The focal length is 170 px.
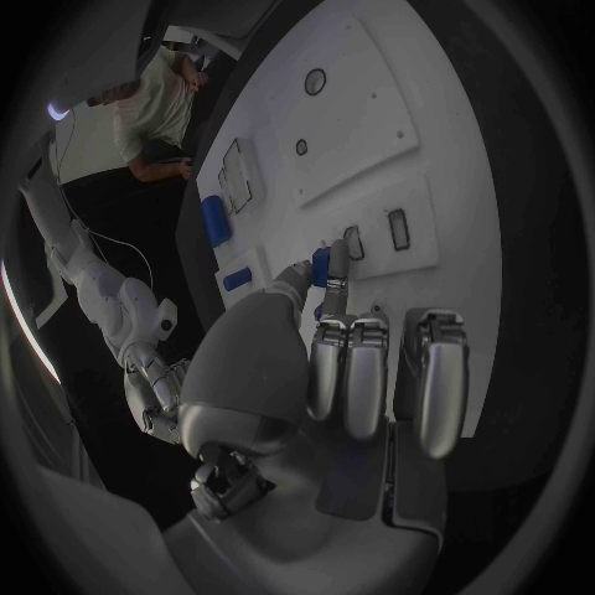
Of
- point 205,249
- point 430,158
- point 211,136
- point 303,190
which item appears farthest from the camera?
point 205,249

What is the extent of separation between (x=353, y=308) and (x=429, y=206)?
0.10 metres

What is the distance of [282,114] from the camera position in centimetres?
12.1

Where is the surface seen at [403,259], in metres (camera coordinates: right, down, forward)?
(0.076, -0.023, 0.109)

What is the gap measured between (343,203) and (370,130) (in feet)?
0.17

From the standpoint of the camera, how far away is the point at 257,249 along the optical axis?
20.0 centimetres

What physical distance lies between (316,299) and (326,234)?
0.201 ft

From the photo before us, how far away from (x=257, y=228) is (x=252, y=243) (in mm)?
22

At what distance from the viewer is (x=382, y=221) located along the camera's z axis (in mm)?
110

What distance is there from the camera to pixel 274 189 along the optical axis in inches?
6.50

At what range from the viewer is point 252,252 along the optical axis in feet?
0.67

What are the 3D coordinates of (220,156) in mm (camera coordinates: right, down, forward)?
(-120, -168, 198)

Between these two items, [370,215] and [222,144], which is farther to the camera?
[222,144]

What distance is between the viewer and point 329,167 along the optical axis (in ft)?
0.39

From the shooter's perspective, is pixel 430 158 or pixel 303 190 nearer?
pixel 430 158

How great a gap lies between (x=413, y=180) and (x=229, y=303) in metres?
0.29

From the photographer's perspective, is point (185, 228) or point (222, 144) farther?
point (185, 228)

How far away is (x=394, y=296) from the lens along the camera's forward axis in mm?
130

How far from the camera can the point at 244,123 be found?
0.15m

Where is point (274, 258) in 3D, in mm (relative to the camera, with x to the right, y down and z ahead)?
(-32, -39, 200)

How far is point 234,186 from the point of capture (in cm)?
17.6

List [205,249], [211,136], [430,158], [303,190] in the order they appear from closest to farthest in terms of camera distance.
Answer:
1. [430,158]
2. [303,190]
3. [211,136]
4. [205,249]

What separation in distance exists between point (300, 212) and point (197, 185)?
9.67 inches
